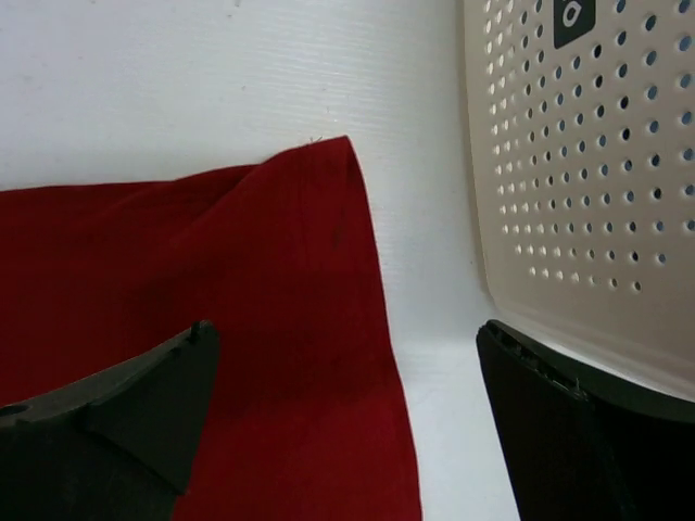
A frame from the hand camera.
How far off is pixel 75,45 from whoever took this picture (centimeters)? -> 21.5 centimeters.
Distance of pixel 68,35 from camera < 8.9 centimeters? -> No.
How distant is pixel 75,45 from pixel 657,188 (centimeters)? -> 26.5 centimeters.
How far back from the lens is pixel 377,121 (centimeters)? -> 24.8 centimeters.
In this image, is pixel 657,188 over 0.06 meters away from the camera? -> Yes.
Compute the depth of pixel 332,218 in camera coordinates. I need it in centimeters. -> 24.8 centimeters.
